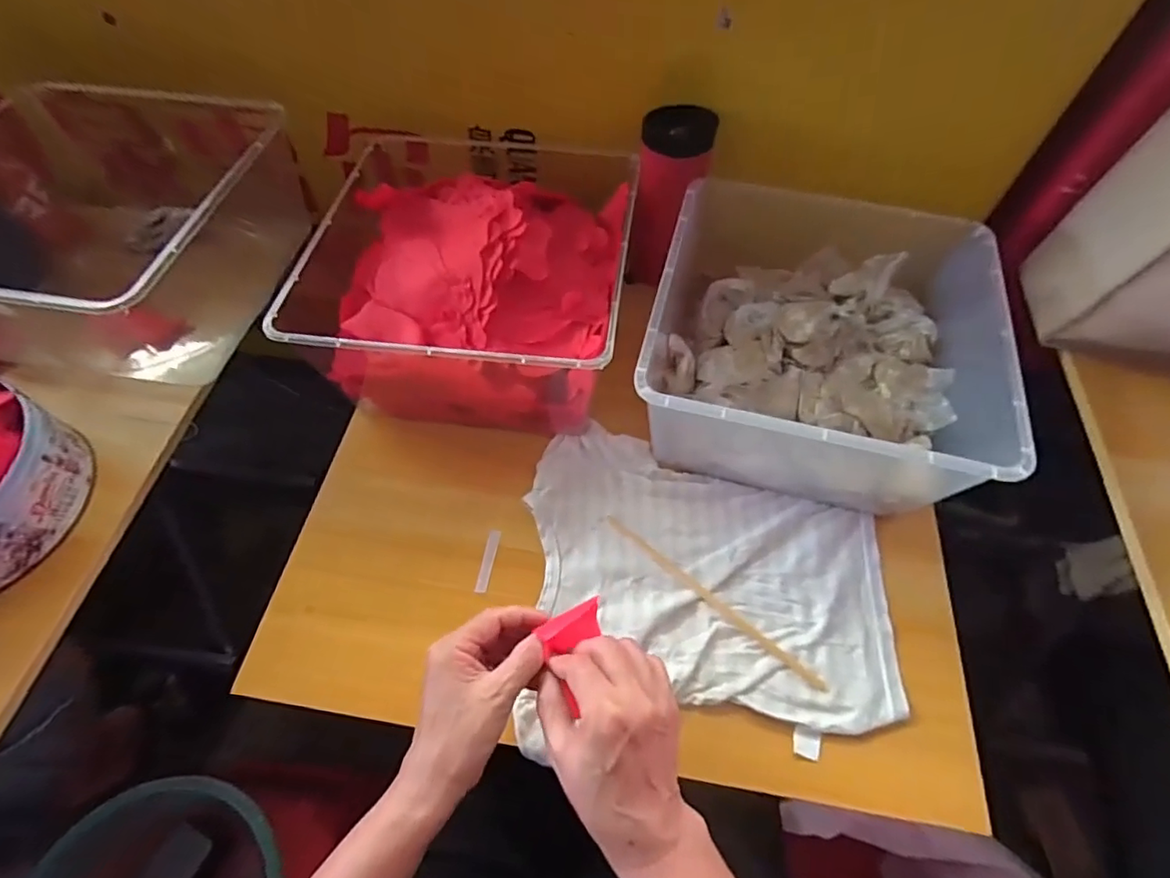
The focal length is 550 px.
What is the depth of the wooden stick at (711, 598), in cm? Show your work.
Edges: (607, 521), (825, 690)
Physical size ≈ 24.3 cm
Apparent size = √((825 − 607)² + (690 − 521)²) = 276 px
Depth = focal length × physical size / apparent size = 550 × 24.3 / 276 = 48.4 cm
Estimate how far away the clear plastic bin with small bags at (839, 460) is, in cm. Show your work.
Edges: (634, 369), (1020, 369)
Physical size ≈ 39.0 cm
Apparent size = 1020 − 634 = 386 px
Depth = focal length × physical size / apparent size = 550 × 39.0 / 386 = 55.6 cm
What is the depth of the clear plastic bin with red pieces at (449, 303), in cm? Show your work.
Edges: (262, 317), (617, 317)
Physical size ≈ 37.0 cm
Apparent size = 617 − 262 = 355 px
Depth = focal length × physical size / apparent size = 550 × 37.0 / 355 = 57.3 cm
